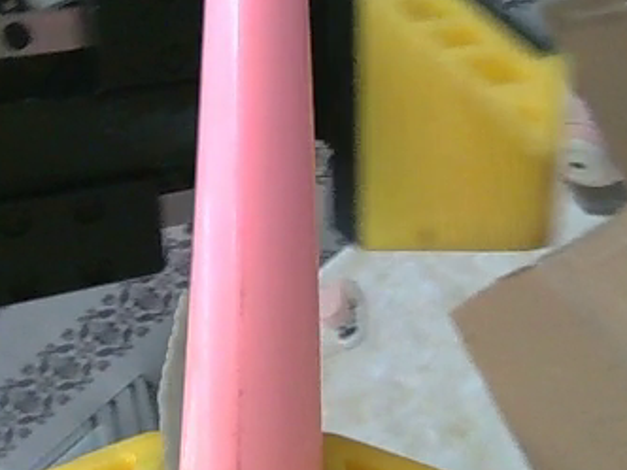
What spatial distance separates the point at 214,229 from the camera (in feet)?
0.234

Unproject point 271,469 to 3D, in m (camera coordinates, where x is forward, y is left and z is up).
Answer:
(0.065, 0.004, -0.020)

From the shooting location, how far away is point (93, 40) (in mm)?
150

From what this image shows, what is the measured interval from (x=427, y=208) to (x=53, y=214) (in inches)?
3.10

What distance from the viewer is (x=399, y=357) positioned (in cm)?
63.4

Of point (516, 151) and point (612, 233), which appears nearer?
point (516, 151)

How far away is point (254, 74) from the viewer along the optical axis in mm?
76

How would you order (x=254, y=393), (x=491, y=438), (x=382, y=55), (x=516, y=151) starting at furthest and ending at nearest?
(x=491, y=438) > (x=382, y=55) > (x=516, y=151) > (x=254, y=393)

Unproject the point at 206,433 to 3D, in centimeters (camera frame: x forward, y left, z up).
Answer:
(6.7, 1.0, -1.8)

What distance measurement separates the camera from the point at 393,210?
154 millimetres

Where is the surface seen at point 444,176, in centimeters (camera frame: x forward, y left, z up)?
(13.7, -2.3, 1.1)

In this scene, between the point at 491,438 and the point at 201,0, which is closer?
the point at 201,0

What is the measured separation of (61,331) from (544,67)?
2.447ft

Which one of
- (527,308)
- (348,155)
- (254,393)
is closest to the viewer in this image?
(254,393)

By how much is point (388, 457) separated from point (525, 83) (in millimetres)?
72

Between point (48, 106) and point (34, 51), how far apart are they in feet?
0.040

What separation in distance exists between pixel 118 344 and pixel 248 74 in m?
0.792

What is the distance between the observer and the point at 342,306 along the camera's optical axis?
2.238 feet

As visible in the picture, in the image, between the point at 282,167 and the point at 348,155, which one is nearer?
the point at 282,167

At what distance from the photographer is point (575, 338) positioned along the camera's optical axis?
0.332 meters

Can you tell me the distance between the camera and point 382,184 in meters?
0.156

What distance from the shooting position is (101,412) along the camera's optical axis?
33.16 inches

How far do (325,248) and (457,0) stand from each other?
2.347 feet
